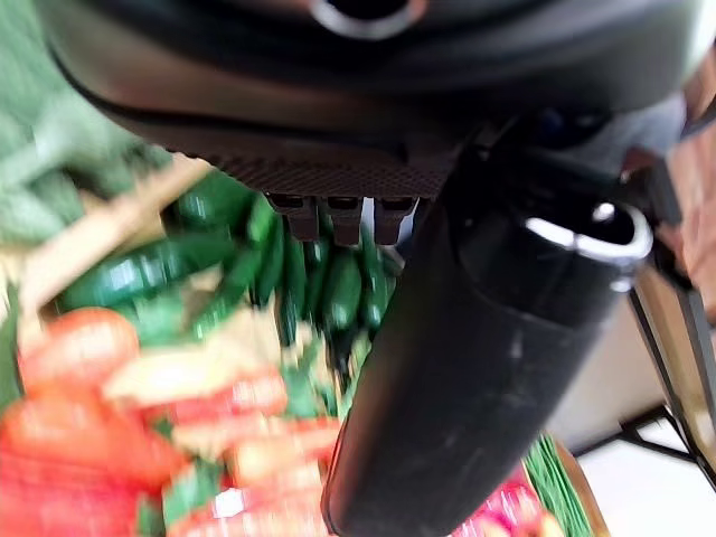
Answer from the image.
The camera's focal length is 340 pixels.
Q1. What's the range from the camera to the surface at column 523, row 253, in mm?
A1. 48 mm

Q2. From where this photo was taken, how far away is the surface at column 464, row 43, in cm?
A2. 4.1 cm

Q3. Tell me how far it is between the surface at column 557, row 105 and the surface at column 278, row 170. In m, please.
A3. 0.054 m

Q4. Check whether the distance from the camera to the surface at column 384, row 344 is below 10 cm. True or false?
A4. true

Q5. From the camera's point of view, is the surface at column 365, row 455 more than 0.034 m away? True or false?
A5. true

